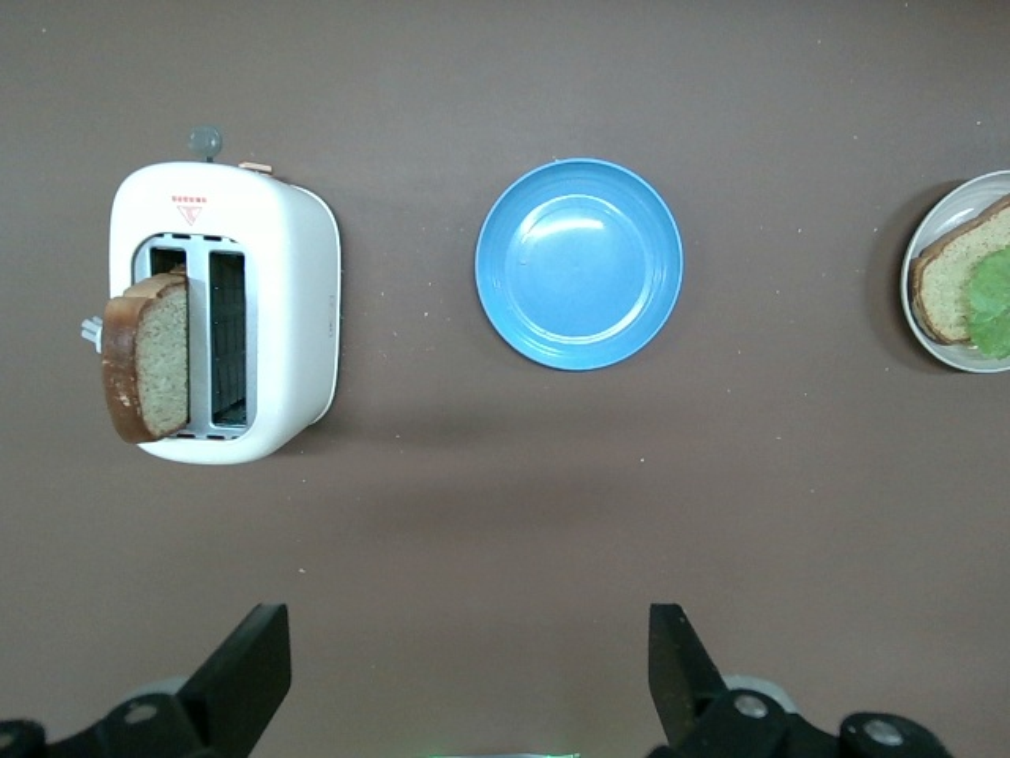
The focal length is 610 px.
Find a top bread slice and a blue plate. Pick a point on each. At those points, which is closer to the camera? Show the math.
Top bread slice: at (145, 324), depth ≈ 38.2 cm
Blue plate: at (579, 253), depth ≈ 59.8 cm
Compare the depths: 38.2 < 59.8
Closer to the camera: top bread slice
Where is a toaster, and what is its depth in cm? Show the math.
Position in the image: (254, 237)
Opposite edges: (224, 165), (224, 463)
Size in the image = 463 − 165 = 298 px
Actual size ≈ 21.7 cm
Depth = focal length × actual size / size in the image = 610 × 21.7 / 298 = 44.4 cm
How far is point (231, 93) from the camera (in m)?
0.564
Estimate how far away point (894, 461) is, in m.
0.661
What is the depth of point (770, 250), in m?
0.613
